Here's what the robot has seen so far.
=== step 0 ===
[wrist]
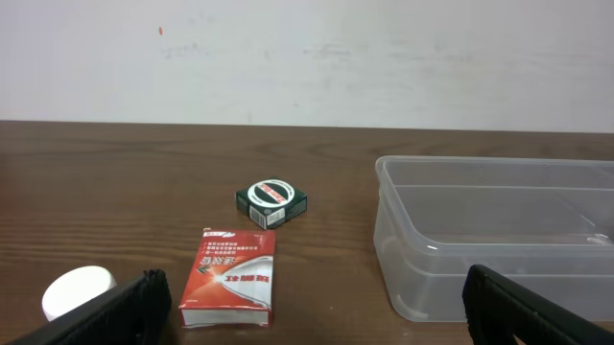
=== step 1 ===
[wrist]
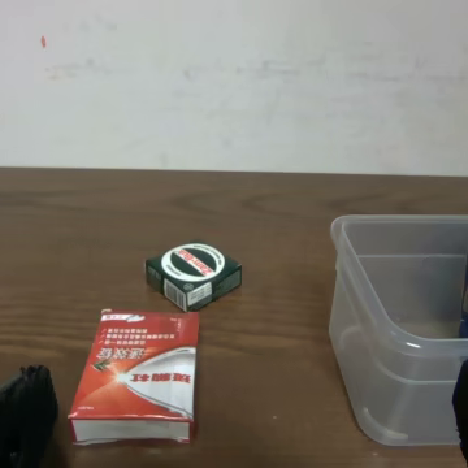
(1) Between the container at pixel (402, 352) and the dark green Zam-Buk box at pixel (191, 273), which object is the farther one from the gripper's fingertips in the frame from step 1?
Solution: The dark green Zam-Buk box
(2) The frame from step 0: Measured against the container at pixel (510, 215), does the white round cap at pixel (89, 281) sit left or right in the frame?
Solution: Left
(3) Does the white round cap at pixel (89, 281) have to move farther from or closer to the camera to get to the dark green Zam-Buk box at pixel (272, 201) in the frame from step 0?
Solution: Farther
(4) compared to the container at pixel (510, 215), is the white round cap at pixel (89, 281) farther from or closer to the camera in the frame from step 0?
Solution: Closer
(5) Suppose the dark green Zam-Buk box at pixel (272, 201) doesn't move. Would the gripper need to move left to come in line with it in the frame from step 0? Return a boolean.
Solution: True
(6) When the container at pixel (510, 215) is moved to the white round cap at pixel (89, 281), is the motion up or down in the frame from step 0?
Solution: Down
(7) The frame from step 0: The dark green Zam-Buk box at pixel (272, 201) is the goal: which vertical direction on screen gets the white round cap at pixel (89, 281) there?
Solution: Up
